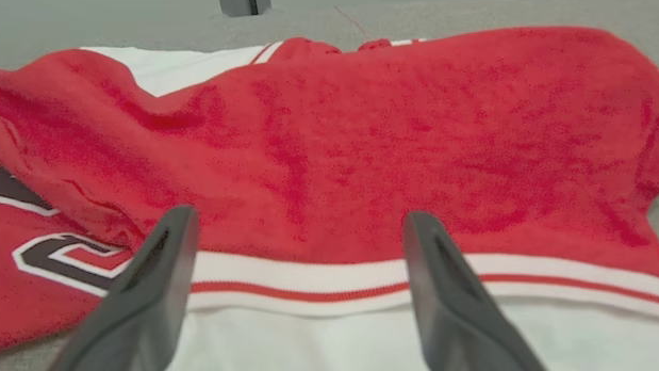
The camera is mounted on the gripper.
Operator: For this image, determine the depth of the garment located at (319,136). Report lengths in cm. Return JSON.
Robot: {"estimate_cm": 19.0}
Operator: is pixel (235,191) closer than 40 cm to the camera
Return JSON.
Robot: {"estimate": true}
Operator: If I'm looking through this camera, how far away is pixel (388,0), in cm? Return JSON.
Robot: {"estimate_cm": 63.7}
Operator: How far away does pixel (636,125) sit from the point where this was shot, in cm? Return JSON.
Robot: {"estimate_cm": 17.6}
